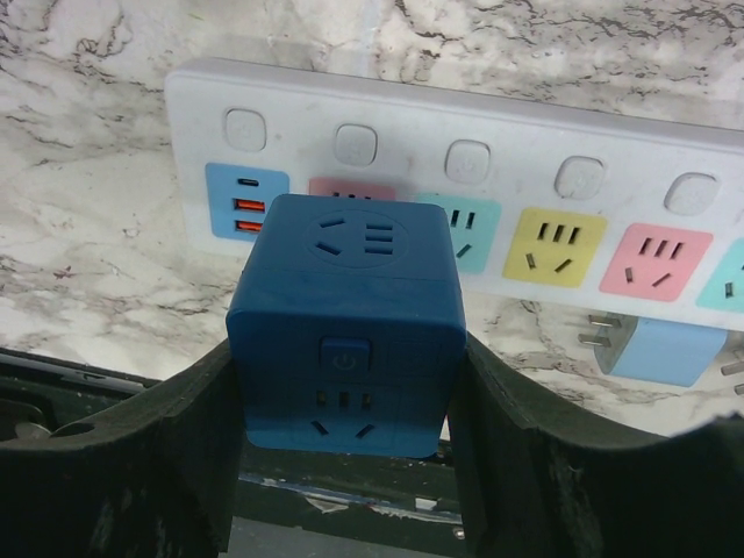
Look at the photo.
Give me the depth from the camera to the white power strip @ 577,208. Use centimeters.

approximately 17.5 cm

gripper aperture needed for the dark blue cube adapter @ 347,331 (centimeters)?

approximately 5.9 cm

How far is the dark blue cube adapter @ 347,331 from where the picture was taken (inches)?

approximately 4.5 in

